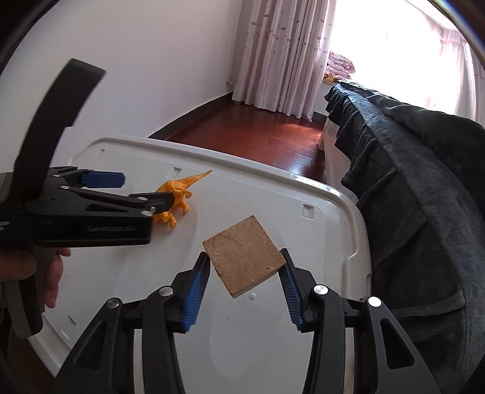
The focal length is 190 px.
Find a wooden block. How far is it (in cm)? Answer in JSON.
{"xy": [245, 257], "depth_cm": 9.7}
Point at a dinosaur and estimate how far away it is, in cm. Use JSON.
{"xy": [179, 186], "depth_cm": 22.3}
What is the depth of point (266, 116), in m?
1.504
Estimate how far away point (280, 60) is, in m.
1.215
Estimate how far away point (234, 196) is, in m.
0.273
